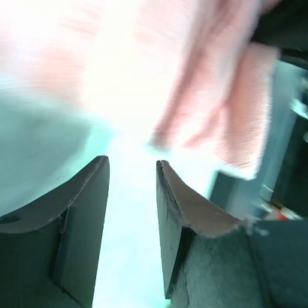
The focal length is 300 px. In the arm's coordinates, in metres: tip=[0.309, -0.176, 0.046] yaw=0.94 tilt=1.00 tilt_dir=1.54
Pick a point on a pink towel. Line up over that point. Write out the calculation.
Pink towel: pixel (233, 98)
Spot straight below the gripper: (86, 146)
Offset right in the image ≈ 0.154 m
Offset up in the image ≈ -0.002 m
Image right, in the arm's axes = (cos(yaw), sin(yaw)) = (cos(0.94), sin(0.94)) = (0.590, 0.808)
Image up, in the arm's axes = (-sin(yaw), cos(yaw)) = (-0.808, 0.590)
Move = offset right * image right + offset up * image up = 0.154 * (0.590, 0.808) + (-0.002) * (-0.808, 0.590) = (0.092, 0.123) m
Target = tip + move = (0.309, -0.176) + (0.092, 0.123) = (0.401, -0.053) m
Length of the move = sqrt(0.092^2 + 0.123^2) = 0.154 m
Already lined up (within 0.02 m)? 0.154 >= 0.02, so no
